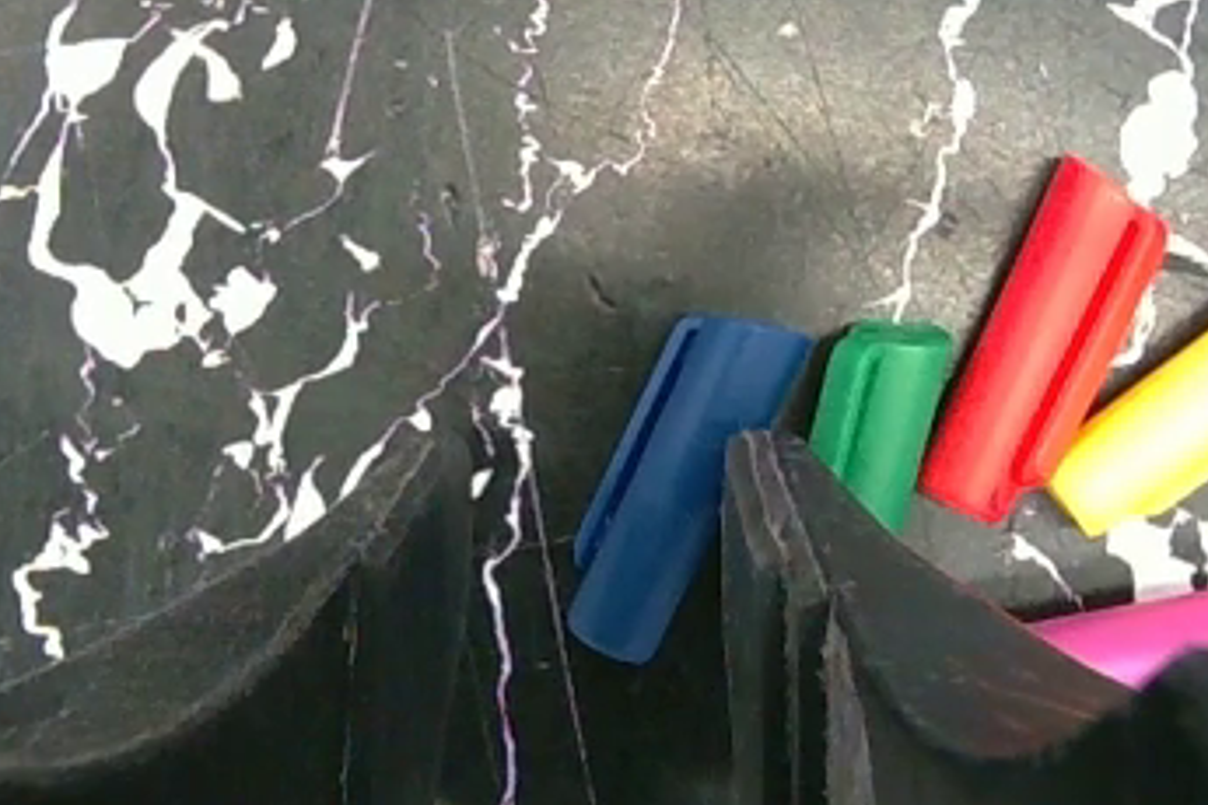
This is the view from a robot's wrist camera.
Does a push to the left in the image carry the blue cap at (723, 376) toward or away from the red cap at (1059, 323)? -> away from
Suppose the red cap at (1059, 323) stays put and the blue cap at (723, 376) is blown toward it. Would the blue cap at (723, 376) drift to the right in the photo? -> yes
